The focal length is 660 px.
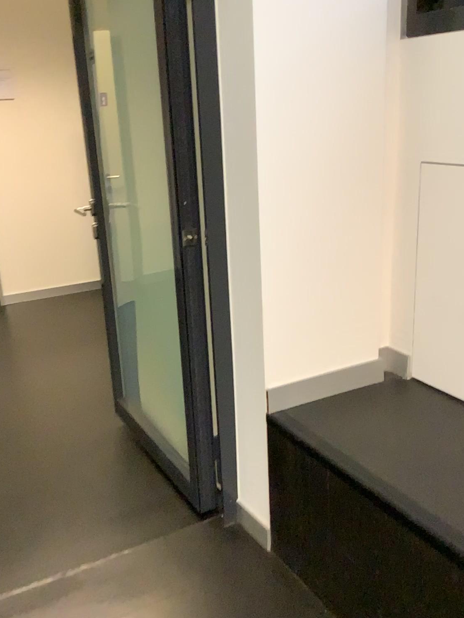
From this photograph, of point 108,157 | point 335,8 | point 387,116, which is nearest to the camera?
point 335,8

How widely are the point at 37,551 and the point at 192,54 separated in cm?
169

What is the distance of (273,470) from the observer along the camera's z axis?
2.04 metres

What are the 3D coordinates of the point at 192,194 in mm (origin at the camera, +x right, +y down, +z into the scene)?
(-122, -352, 2021)

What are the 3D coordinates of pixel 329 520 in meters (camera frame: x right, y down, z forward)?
(0.26, 0.57, 1.78)

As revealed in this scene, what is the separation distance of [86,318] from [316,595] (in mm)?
3389

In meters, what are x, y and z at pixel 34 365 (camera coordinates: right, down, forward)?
(-1.22, 0.35, 4.04)

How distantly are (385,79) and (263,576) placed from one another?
5.03ft

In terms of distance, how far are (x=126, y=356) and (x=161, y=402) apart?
0.45 meters

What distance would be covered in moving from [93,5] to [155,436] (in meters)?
1.75

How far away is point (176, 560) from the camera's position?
211 cm

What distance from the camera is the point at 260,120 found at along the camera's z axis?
175cm

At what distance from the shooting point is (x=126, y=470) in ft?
8.98

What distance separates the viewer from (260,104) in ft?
5.71

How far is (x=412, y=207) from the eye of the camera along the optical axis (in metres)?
2.04

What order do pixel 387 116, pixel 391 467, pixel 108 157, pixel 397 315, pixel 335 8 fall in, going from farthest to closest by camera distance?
1. pixel 108 157
2. pixel 397 315
3. pixel 387 116
4. pixel 335 8
5. pixel 391 467

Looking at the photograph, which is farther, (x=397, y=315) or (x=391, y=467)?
(x=397, y=315)

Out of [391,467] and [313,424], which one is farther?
[313,424]

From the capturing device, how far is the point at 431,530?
1.44m

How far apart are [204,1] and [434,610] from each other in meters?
1.64

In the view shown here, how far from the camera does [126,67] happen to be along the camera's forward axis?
2.47m

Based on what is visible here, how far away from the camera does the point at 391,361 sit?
2164mm

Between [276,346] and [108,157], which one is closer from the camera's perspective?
[276,346]
